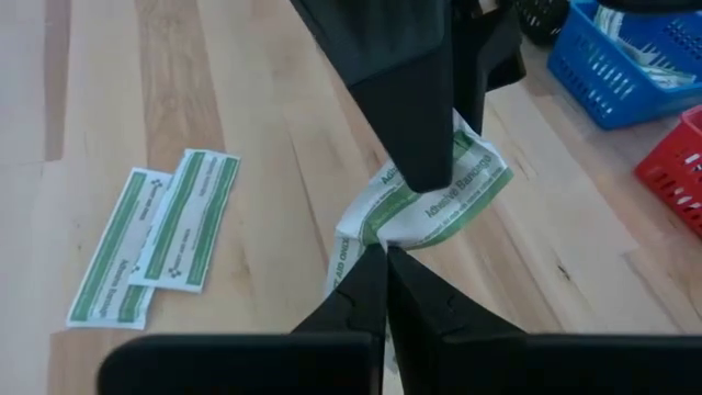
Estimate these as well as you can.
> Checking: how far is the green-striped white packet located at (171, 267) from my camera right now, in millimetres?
186 mm
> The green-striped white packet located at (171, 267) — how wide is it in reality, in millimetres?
35 mm
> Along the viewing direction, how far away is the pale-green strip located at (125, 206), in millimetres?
199 mm
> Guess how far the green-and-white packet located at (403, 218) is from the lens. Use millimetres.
114 mm
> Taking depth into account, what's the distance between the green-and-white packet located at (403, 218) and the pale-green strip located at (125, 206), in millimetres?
167 mm
